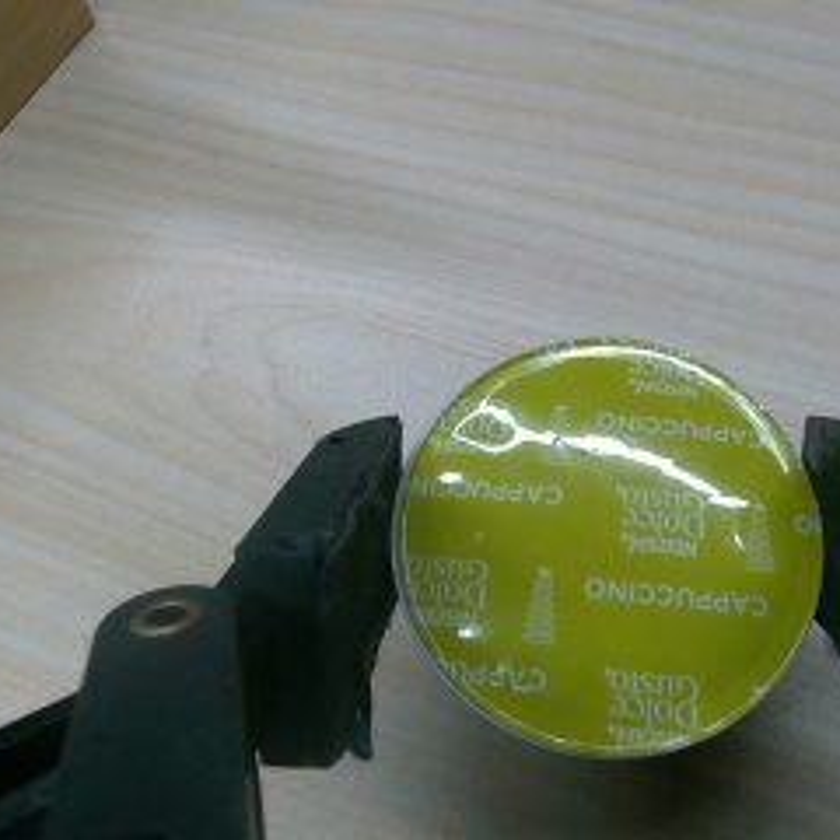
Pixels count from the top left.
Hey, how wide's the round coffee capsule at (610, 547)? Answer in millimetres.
The estimated width of the round coffee capsule at (610, 547) is 45 millimetres.
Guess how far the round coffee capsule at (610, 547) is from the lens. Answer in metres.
From where the picture was taken, the round coffee capsule at (610, 547) is about 0.080 metres away.
